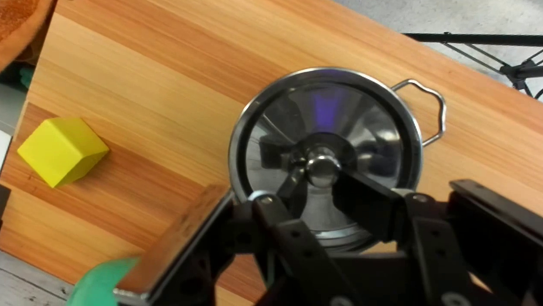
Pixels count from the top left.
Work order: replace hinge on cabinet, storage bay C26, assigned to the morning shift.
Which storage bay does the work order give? Bay C26
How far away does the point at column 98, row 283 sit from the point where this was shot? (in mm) About 183 millimeters
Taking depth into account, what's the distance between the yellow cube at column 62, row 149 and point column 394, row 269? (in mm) About 186 millimeters
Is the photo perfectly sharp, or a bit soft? A bit soft
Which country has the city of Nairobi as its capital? Nairobi is the capital of Kenya.
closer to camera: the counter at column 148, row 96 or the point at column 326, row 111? The point at column 326, row 111
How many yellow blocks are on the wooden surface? There is one yellow block.
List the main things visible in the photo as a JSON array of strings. ["pot with a lid", "yellow block", "wooden tabletop", "black gripper", "rounded green object"]
